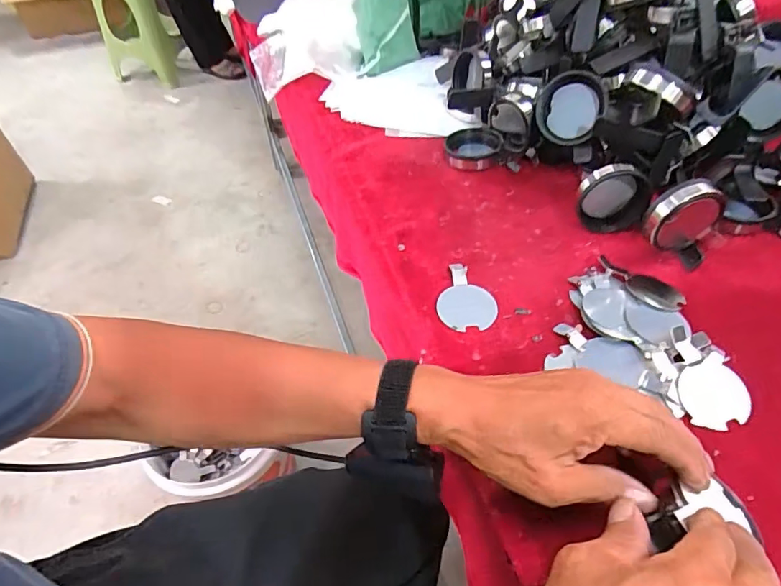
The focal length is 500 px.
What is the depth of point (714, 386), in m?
0.394
